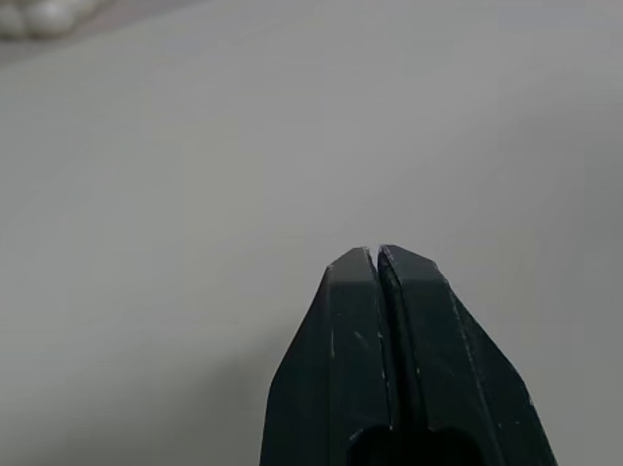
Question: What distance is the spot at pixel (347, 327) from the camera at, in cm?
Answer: 7.0 centimeters

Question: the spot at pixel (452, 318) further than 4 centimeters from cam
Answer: yes

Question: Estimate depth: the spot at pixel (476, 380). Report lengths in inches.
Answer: 2.5 inches

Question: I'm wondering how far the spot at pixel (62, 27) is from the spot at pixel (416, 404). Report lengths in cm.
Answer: 39.9 centimeters

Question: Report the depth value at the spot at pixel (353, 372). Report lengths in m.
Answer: 0.064 meters

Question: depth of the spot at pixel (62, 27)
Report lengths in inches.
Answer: 14.7 inches

